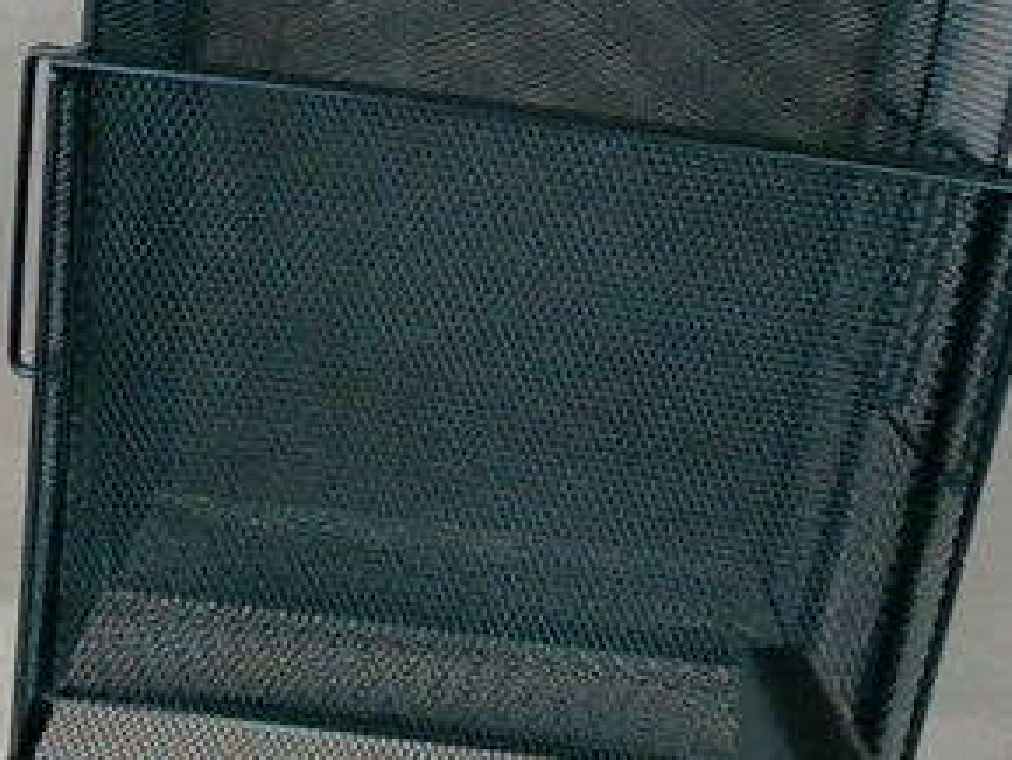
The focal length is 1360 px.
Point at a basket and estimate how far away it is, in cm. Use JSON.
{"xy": [541, 390], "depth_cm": 48.8}
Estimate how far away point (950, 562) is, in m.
0.349
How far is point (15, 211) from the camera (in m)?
0.486
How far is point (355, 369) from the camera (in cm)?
48.7
